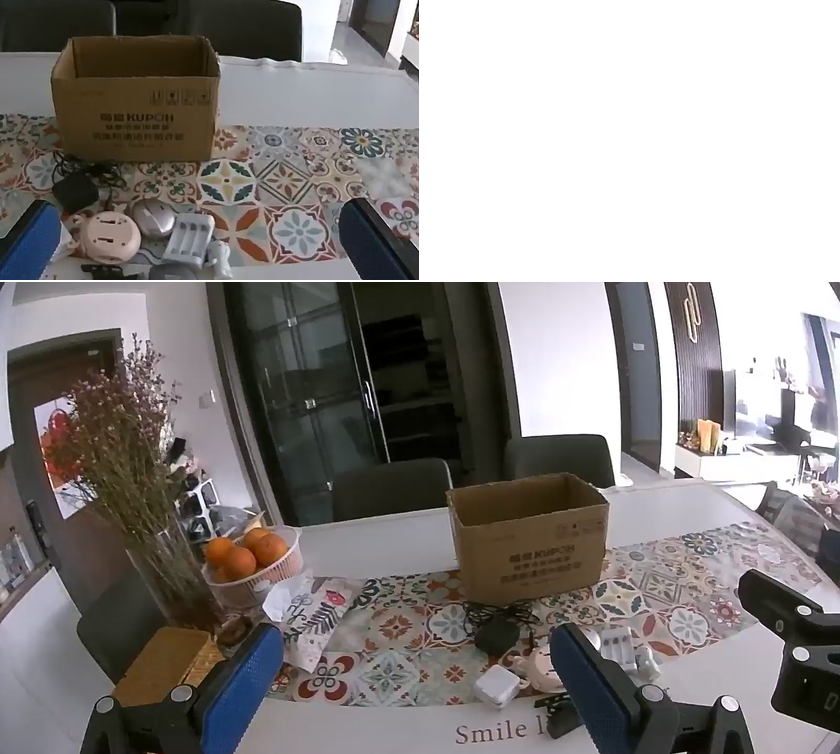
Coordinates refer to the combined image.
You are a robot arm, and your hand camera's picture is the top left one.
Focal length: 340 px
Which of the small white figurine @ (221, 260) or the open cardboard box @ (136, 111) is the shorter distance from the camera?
The small white figurine.
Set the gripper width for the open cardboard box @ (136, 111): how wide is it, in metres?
Approx. 0.226 m.
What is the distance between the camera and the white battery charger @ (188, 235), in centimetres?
Approx. 39.7 cm.
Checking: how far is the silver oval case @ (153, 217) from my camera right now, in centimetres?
Approx. 39.7 cm.
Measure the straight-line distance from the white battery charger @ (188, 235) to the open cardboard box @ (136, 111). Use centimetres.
Approx. 17.6 cm.
